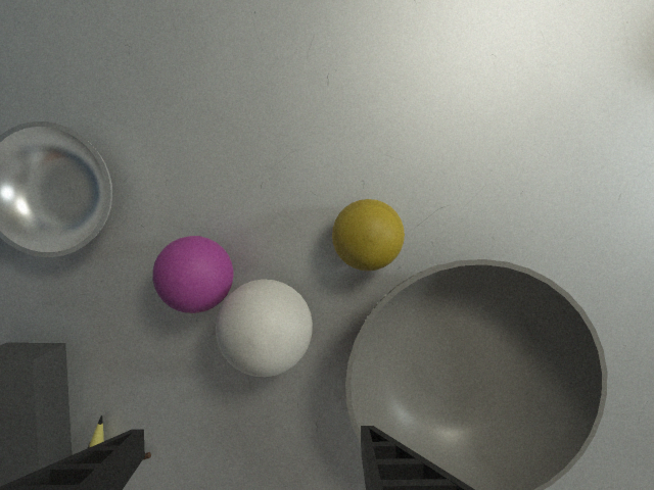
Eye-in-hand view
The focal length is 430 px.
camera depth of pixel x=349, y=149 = 27 centimetres
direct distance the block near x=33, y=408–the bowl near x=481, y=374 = 28 centimetres
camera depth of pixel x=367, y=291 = 28 centimetres
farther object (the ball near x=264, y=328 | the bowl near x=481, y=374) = the bowl
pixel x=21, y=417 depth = 26 centimetres
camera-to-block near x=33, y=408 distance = 26 centimetres
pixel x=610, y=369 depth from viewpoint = 28 centimetres
